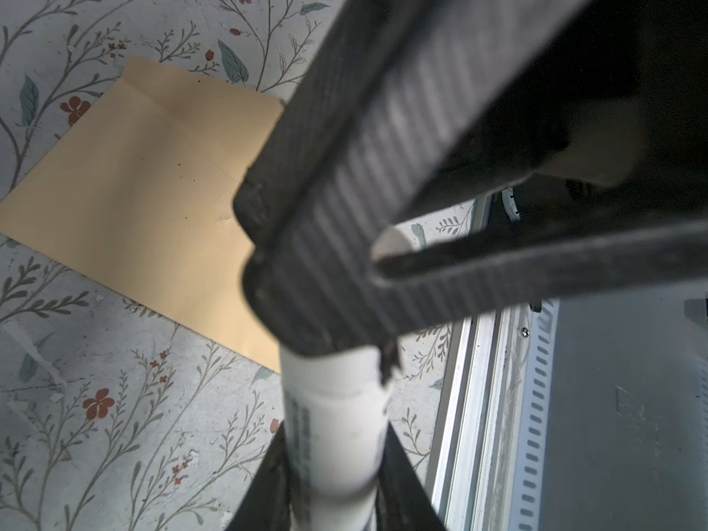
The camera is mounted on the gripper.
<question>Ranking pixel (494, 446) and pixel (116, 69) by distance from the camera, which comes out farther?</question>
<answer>pixel (494, 446)</answer>
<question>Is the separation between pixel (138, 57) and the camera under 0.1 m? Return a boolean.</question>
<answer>False</answer>
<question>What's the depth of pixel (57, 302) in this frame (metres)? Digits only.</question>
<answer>0.152</answer>
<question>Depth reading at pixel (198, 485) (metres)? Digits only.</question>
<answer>0.170</answer>
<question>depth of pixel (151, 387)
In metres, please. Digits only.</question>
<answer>0.166</answer>
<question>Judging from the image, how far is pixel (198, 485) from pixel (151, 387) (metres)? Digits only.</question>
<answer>0.061</answer>
